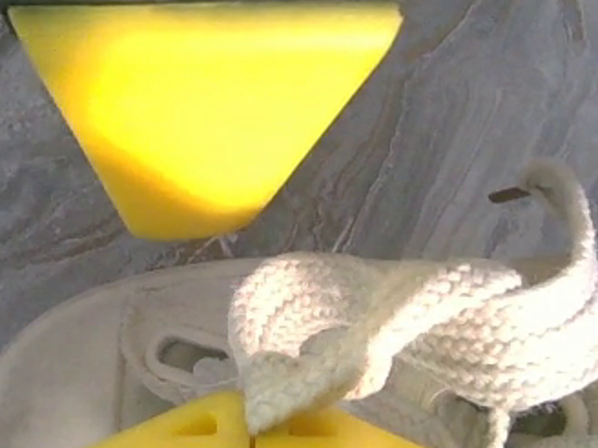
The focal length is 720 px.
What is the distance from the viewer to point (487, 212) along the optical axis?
0.650 ft

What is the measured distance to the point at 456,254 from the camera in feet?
0.646

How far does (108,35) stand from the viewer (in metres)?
0.058

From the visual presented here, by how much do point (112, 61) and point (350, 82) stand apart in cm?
2.2

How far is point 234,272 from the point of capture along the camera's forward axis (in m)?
0.167

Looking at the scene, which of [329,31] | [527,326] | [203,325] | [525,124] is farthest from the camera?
[525,124]

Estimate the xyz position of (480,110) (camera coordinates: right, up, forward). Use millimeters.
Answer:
(52, 33, 209)

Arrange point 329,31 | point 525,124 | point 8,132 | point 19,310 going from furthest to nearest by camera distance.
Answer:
point 8,132 → point 19,310 → point 525,124 → point 329,31

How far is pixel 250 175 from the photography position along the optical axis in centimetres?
7.7

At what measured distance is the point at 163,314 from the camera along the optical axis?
160mm

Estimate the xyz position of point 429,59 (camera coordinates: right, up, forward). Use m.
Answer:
(0.040, 0.051, 0.219)

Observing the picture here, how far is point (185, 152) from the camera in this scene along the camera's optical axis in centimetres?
7.1

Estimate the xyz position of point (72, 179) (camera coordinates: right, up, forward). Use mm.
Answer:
(-80, 16, 246)

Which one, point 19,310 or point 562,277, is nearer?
point 562,277

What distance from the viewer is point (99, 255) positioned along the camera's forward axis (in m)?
0.231

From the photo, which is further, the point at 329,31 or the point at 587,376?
the point at 587,376

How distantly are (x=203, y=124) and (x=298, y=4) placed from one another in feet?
0.049

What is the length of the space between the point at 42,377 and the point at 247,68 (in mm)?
123

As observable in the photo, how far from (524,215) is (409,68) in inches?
2.29

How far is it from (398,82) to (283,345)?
142 mm

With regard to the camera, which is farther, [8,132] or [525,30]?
[8,132]

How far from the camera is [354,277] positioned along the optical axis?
95 millimetres

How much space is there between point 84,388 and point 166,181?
0.098 metres
